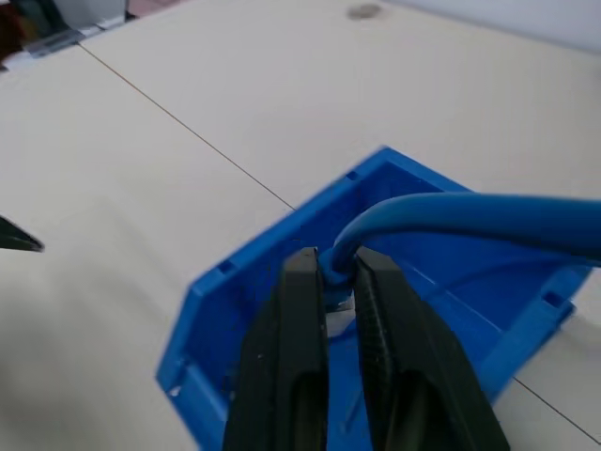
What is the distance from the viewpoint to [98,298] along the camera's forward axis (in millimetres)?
280

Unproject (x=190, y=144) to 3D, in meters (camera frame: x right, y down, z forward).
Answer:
(-0.114, -0.087, 0.397)

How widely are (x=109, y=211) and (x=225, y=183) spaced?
0.110 m

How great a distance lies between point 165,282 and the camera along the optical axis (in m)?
0.283

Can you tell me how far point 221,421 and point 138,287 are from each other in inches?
6.24

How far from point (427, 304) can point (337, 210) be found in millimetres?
136

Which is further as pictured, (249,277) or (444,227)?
(249,277)

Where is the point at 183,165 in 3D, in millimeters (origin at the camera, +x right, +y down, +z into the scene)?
(-114, -60, 374)

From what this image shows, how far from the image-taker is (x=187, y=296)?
17.6 cm

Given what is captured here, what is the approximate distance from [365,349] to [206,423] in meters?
0.123

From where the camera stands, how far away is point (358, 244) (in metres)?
0.077

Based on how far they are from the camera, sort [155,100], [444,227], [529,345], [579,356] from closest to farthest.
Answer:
[444,227], [529,345], [579,356], [155,100]

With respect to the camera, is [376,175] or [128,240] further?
[128,240]

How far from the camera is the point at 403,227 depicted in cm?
6.4

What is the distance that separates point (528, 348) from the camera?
14.7 centimetres

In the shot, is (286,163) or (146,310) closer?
(146,310)

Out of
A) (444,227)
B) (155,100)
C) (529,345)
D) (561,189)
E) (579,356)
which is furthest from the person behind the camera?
(155,100)

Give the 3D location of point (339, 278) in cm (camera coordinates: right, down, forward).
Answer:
(1.0, 1.3, 8.9)

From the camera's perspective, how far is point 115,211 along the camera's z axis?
0.338 metres

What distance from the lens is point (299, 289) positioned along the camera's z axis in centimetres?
7.4

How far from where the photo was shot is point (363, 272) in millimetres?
80

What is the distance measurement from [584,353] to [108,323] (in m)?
0.304

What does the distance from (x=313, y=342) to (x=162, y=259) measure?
0.259 metres
